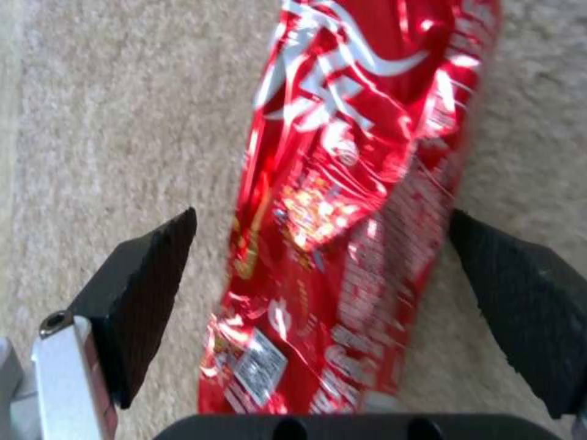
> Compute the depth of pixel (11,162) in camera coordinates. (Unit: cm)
Its depth is about 19.9 centimetres.
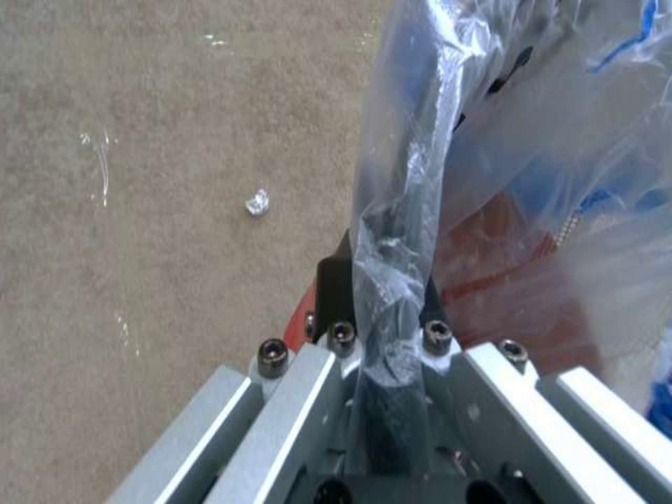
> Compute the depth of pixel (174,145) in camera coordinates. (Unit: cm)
Its depth is about 48.5 centimetres.
